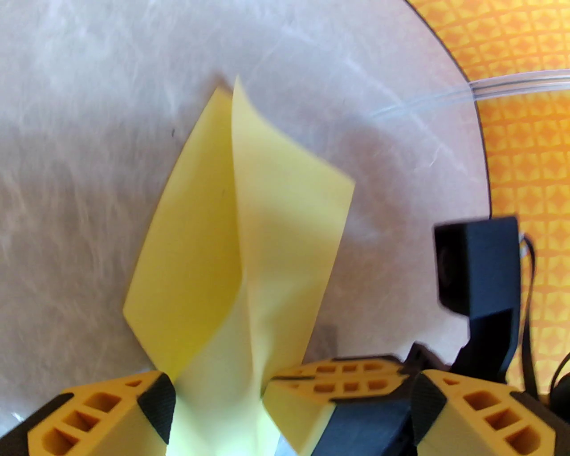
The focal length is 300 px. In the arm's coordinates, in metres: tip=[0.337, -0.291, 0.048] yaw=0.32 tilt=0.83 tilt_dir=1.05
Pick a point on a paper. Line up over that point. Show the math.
Paper: at (240, 178)
Going straight down, the gripper lands at: (213, 349)
Error right in the picture ~ 0.012 m
Error up in the picture ~ 0.074 m
Picture right, in the arm's axes = (cos(yaw), sin(yaw)) = (cos(0.32), sin(0.32)) = (0.949, 0.315)
Picture up, in the arm's axes = (-sin(yaw), cos(yaw)) = (-0.315, 0.949)
Move = error right * picture right + error up * picture up = 0.012 * (0.949, 0.315) + 0.074 * (-0.315, 0.949) = (-0.012, 0.074) m
Goal = tip + move = (0.337, -0.291) + (-0.012, 0.074) = (0.325, -0.217) m
Distance to move = sqrt((-0.012)**2 + 0.074**2) = 0.075 m
Already lined up (within 0.02 m)? 0.075 >= 0.02, so no
